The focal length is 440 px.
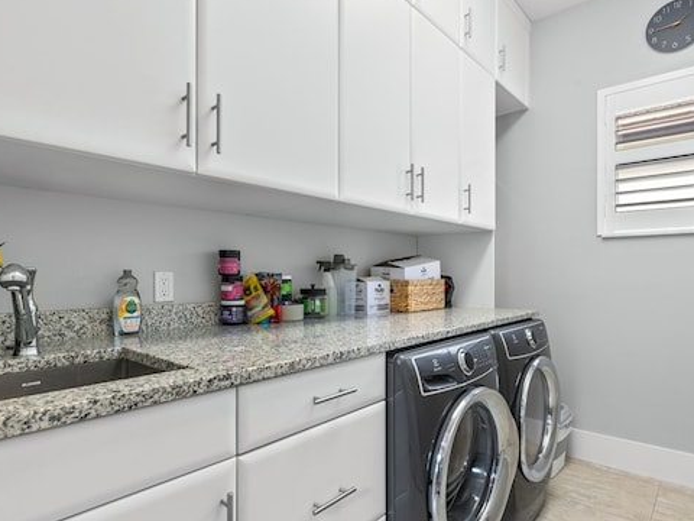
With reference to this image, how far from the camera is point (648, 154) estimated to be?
7.81 feet

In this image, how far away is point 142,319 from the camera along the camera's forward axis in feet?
4.64

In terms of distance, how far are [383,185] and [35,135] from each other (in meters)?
1.12

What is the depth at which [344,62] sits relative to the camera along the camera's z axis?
60.4 inches

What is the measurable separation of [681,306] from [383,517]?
80.2 inches

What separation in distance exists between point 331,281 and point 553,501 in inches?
58.3

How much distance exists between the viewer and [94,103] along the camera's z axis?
3.13 feet

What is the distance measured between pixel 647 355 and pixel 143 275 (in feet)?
8.29

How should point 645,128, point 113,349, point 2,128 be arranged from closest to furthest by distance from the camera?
point 2,128, point 113,349, point 645,128

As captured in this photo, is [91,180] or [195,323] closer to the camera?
[91,180]

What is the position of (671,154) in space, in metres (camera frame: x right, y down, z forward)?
(1.69, -0.55, 2.31)

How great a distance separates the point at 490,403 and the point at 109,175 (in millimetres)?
1313

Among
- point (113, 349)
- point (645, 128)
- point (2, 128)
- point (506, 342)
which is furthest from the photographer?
point (645, 128)

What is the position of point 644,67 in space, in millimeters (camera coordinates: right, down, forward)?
(1623, -1050, 2435)

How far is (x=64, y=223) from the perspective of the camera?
4.27 feet

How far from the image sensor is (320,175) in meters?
1.45

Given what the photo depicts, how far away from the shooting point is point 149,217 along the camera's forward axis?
150 centimetres

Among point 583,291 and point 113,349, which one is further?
point 583,291

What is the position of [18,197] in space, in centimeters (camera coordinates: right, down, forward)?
(-90, -17, 122)

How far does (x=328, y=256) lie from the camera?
2.14 m

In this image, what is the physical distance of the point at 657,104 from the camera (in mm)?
2370

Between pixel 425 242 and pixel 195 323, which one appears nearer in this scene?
pixel 195 323

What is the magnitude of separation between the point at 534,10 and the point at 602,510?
2.76 metres
